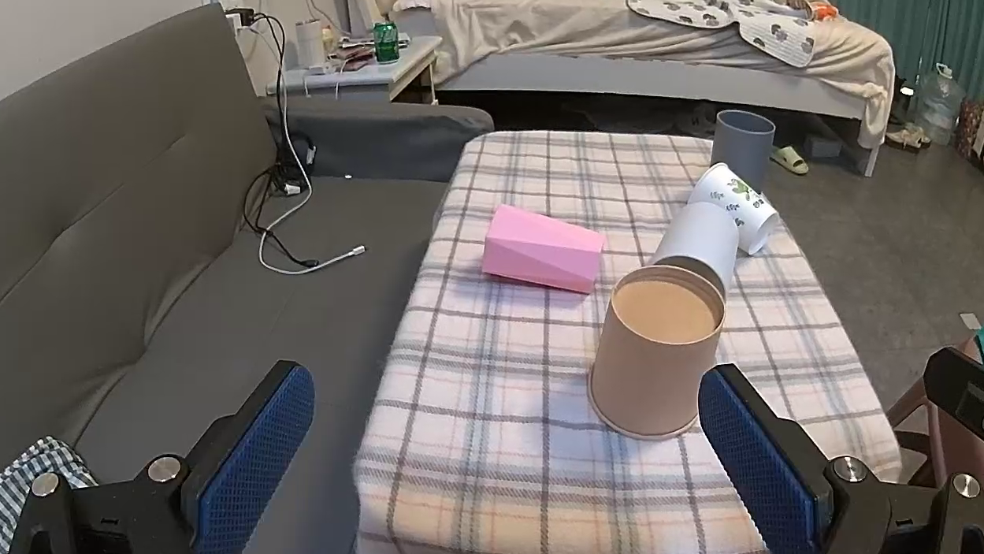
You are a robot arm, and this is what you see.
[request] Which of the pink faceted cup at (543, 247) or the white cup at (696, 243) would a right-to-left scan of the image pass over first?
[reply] The white cup
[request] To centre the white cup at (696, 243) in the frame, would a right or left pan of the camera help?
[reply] Right
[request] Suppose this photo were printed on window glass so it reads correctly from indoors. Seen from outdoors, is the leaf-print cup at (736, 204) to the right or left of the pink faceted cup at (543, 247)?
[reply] Left
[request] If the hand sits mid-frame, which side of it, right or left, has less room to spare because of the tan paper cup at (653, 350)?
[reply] Right
